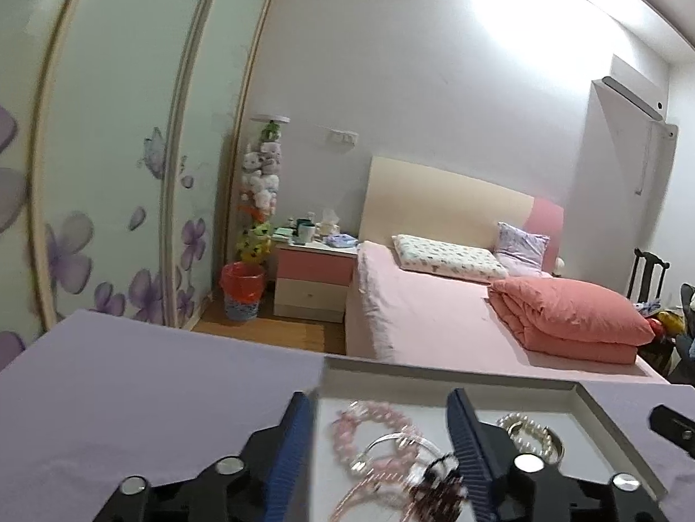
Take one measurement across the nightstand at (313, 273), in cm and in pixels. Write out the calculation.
True size ≈ 46.6 cm
Edge pixels: (309, 319), (317, 242)
Size in the image = √((317 − 309)² + (319 − 242)²) = 77 px
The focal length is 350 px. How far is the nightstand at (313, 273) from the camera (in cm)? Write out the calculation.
Distance = focal length × true size / size in the image = 350 × 46.6 / 77 = 211.8 cm
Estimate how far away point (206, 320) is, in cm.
182.3
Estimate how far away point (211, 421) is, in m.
0.267
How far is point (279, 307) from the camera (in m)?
2.020
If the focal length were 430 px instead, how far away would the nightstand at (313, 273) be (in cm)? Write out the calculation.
Distance = focal length × true size / size in the image = 430 × 46.6 / 77 = 260.2 cm
